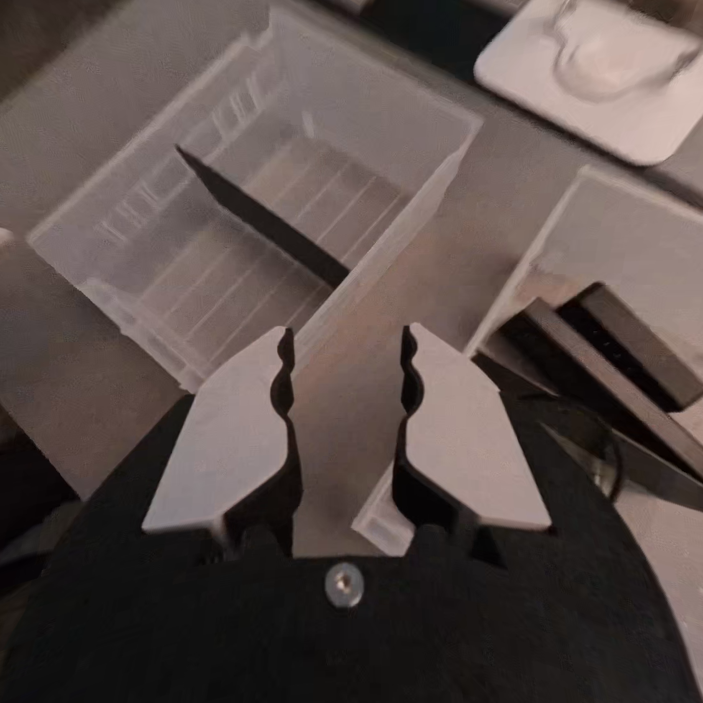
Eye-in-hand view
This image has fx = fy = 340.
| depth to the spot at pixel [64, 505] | 0.454 m |
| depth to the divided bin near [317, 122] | 0.362 m |
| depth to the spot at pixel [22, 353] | 0.342 m |
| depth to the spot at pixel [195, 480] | 0.070 m |
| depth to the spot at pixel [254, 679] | 0.042 m |
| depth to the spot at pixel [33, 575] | 0.422 m |
